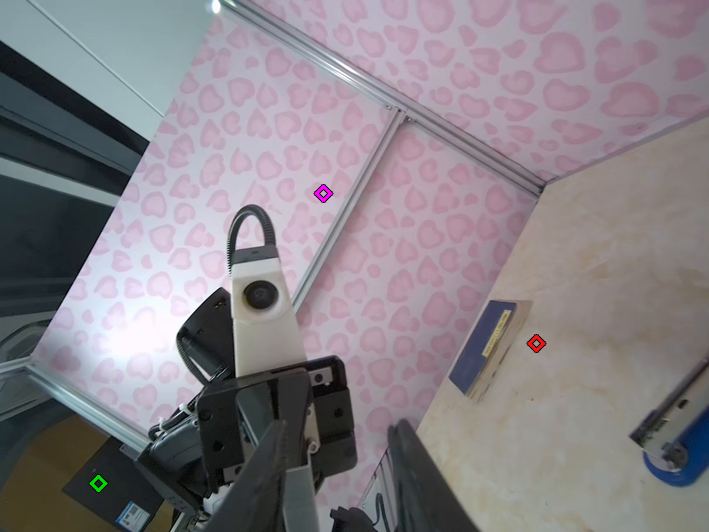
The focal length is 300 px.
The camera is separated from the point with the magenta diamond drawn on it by 78.9 centimetres.
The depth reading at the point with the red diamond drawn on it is 48.8 centimetres.
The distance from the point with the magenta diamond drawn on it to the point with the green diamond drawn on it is 94.3 centimetres.
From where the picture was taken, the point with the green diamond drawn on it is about 74.9 centimetres away.
